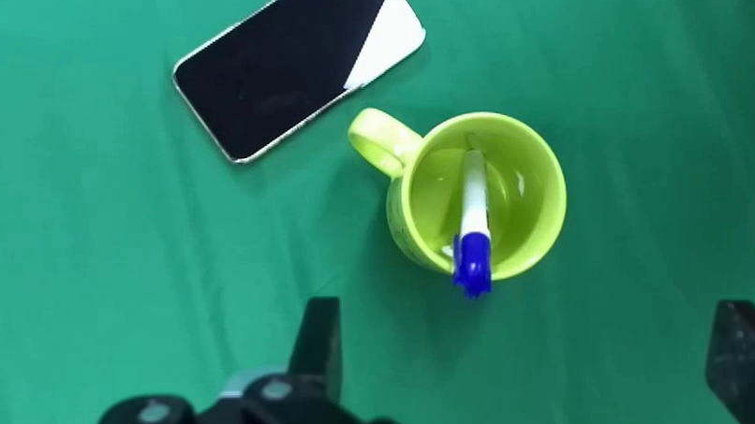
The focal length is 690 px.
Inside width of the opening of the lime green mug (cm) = 8
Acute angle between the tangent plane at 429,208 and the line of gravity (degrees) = 89
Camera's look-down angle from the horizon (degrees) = 84
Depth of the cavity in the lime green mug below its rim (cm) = 9
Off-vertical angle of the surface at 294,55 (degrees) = 90
